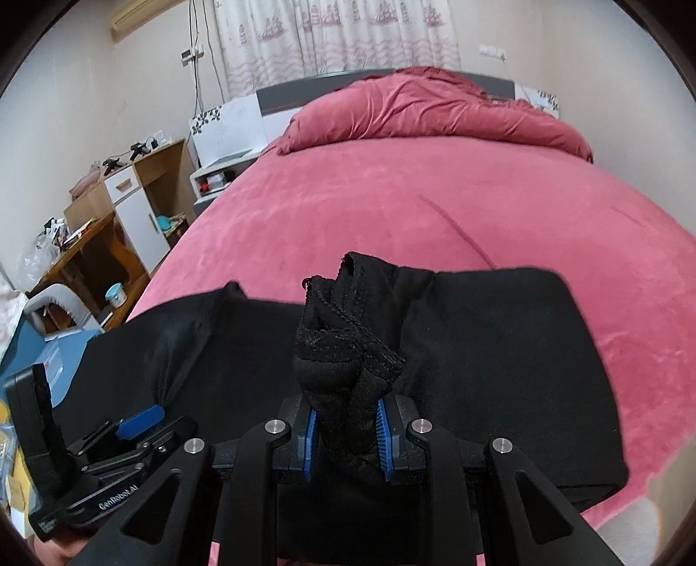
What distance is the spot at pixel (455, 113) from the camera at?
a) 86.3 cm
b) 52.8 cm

a

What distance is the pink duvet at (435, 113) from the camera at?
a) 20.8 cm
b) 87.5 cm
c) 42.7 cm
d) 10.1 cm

b

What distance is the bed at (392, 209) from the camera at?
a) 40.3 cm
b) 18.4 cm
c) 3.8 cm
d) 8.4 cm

a

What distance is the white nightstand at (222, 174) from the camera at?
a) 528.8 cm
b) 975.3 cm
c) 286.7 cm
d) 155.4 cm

d

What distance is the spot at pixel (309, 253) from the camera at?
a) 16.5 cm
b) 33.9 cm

b

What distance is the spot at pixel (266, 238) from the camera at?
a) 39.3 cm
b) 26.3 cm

a

